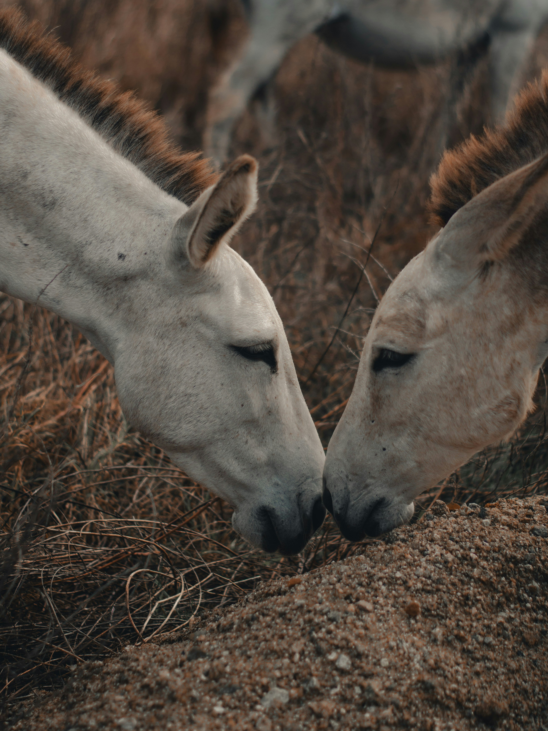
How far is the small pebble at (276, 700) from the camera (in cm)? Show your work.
Edges: (260, 699), (289, 699)
Actual size ~ 3.5 cm
Size in the image = 289 - 260 = 29 px
Focal length ~ 3250 px
Distance = focal length * actual size / size in the image = 3250 * 3.5 / 29 = 392.2 cm
